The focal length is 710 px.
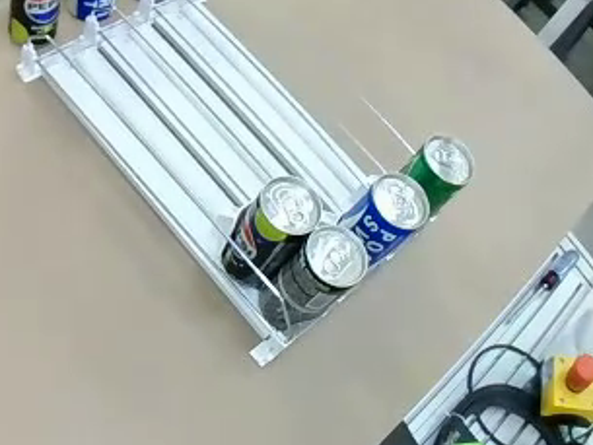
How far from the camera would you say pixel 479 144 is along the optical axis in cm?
85.3

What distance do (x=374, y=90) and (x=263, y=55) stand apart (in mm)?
139

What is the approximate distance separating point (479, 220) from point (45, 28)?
51.4 centimetres

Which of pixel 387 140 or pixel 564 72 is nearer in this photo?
pixel 387 140

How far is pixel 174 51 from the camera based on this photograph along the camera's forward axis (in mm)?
737

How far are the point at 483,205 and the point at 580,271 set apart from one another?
0.326 m

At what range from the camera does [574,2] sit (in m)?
2.063

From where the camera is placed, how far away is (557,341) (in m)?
0.953

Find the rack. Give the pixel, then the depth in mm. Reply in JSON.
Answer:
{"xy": [177, 96], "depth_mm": 707}

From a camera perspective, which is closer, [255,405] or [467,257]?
[255,405]

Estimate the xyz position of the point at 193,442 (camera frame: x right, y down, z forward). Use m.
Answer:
(-0.083, 0.181, 0.556)

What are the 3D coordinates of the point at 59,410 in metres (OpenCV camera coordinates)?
(-0.188, 0.151, 0.526)

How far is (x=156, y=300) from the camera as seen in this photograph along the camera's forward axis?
60.2cm

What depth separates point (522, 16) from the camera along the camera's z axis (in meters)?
2.450

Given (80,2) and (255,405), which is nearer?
(255,405)

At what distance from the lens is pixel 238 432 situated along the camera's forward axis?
0.575m

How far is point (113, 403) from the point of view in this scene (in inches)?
21.50

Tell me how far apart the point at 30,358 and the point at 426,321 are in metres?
0.384
